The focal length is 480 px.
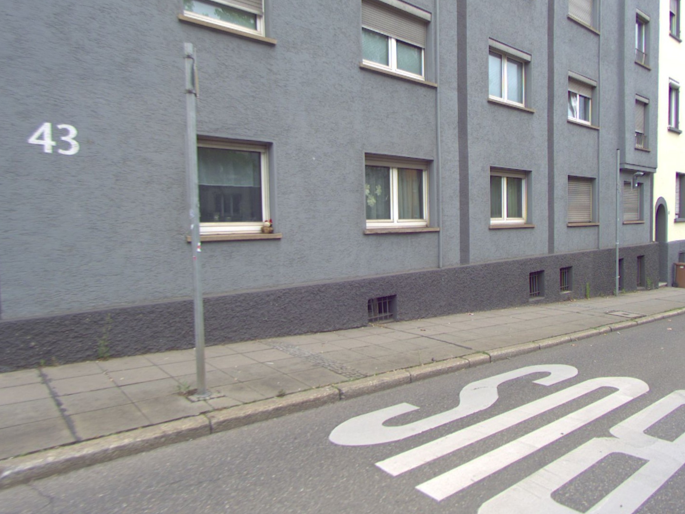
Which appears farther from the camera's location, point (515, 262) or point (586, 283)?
point (586, 283)

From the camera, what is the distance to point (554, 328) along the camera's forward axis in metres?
8.16

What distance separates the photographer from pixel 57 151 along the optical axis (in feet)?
16.7

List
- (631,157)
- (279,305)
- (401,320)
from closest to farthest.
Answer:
1. (279,305)
2. (401,320)
3. (631,157)

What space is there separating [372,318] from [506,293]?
12.9 ft

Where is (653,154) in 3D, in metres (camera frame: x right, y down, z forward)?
(10.37, -3.29, 15.67)

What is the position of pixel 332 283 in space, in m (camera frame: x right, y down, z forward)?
(-0.16, 0.40, 7.40)

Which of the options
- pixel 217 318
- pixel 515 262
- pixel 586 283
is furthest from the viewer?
pixel 586 283

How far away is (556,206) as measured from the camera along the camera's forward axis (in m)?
12.0

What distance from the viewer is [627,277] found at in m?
15.0

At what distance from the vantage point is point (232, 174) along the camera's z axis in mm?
6789

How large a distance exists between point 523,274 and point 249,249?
23.1 feet

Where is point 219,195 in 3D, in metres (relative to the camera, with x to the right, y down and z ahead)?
(-2.41, -1.16, 9.37)

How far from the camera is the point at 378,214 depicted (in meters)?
8.64

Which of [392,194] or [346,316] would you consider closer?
[346,316]

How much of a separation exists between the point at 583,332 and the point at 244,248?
5.83m

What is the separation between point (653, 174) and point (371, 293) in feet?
44.2

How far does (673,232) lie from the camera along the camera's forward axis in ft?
58.5

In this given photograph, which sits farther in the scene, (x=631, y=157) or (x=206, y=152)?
(x=631, y=157)

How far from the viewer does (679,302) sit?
12464mm

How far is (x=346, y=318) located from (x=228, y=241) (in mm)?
2329

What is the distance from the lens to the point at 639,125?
1534cm

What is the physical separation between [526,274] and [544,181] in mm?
2362
